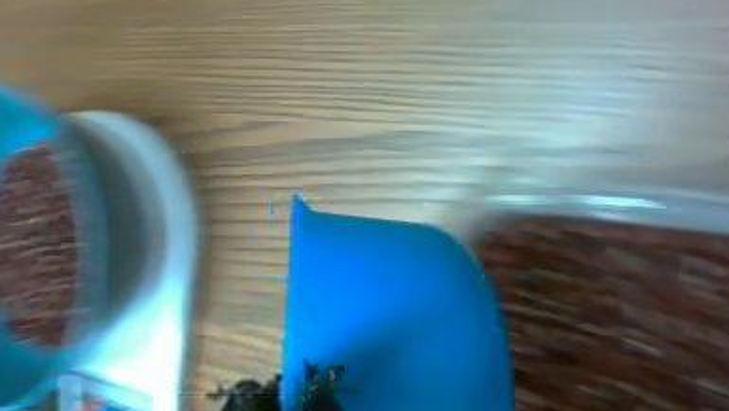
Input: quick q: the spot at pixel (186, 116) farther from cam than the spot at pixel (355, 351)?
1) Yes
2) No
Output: 1
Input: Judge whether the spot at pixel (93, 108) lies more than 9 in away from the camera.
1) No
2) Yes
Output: 2
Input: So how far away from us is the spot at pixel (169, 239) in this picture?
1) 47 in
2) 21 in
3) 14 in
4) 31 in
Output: 3
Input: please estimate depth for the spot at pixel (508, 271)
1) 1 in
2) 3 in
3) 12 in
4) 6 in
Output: 3
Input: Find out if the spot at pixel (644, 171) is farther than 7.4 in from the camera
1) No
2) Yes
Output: 2
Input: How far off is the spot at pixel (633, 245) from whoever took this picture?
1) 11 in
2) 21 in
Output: 1
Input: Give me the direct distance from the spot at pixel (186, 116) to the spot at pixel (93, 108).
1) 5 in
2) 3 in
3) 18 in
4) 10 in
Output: 2
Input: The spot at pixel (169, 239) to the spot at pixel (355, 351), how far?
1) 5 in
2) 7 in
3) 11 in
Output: 3
